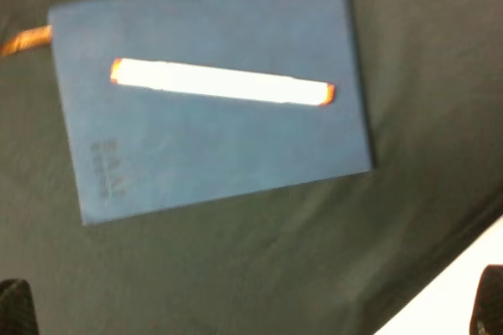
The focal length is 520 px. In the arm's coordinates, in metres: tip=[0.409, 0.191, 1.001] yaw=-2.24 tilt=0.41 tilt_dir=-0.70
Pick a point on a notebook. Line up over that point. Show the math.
Notebook: pixel (153, 148)
Going straight down, the gripper lands at: (231, 226)
Gap right in the image ≈ -0.055 m
Gap up in the image ≈ 0.058 m
Image right, in the arm's axes = (cos(yaw), sin(yaw)) = (cos(-2.24), sin(-2.24)) = (-0.620, -0.784)
Image up, in the arm's axes = (-sin(yaw), cos(yaw)) = (0.784, -0.620)
Move = gap right × image right + gap up × image up = -0.055 × (-0.620, -0.784) + 0.058 × (0.784, -0.620) = (0.080, 0.007) m
New position = tip + move = (0.409, 0.191) + (0.080, 0.007) = (0.489, 0.198) m
Distance to move = √(0.080² + 0.007²) = 0.080 m
Lined up already (within 0.02 m)? 0.080 ≥ 0.02, so no
